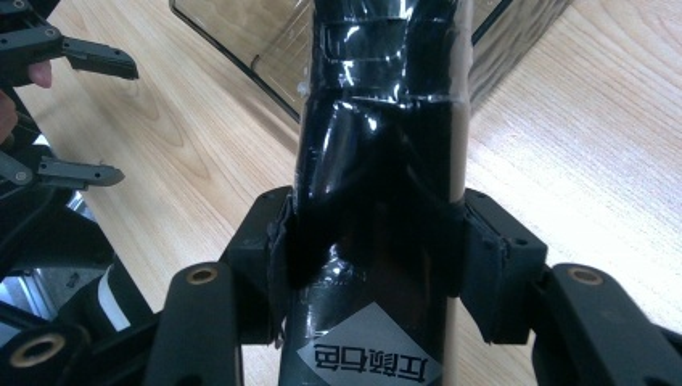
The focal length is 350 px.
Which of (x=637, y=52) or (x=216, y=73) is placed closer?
(x=637, y=52)

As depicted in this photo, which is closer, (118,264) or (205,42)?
(205,42)

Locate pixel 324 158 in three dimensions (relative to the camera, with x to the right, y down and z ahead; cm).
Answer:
(-0.4, -0.8, 7.8)

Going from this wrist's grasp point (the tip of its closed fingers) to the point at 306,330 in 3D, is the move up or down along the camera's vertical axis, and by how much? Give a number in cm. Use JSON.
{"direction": "down", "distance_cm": 2.5}

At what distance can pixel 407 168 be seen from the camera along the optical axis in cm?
7.4

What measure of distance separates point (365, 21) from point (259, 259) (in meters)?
0.053

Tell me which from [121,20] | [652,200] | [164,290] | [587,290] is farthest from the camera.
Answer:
[121,20]

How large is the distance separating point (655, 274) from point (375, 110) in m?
0.169

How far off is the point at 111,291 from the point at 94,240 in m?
0.134

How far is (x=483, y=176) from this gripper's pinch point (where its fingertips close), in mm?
106

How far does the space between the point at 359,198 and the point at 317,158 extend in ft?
0.043

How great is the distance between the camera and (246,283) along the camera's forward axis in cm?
7.1

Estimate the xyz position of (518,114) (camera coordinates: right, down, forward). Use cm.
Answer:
(9.7, -4.2, 19.0)

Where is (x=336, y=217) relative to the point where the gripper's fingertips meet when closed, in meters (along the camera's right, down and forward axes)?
(-0.010, -0.001, -0.035)

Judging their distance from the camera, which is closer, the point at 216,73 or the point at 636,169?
the point at 636,169

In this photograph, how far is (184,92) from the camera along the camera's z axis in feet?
0.919

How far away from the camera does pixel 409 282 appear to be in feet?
0.250

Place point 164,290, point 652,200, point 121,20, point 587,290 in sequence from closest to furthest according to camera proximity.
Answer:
point 587,290 → point 652,200 → point 164,290 → point 121,20

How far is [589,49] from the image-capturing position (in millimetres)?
183

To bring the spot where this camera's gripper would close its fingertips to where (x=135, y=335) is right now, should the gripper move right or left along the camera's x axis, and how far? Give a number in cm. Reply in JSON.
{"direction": "left", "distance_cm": 4.4}

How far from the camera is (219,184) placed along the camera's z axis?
0.252 metres

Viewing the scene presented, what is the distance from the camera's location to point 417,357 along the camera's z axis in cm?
7.6

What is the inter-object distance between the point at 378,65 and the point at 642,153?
0.167m

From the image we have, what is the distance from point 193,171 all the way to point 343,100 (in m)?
0.217

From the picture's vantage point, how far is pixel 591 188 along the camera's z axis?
0.565ft

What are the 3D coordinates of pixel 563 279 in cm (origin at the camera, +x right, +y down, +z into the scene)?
(4.1, 1.6, 6.4)

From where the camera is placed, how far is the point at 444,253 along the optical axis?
0.260 feet
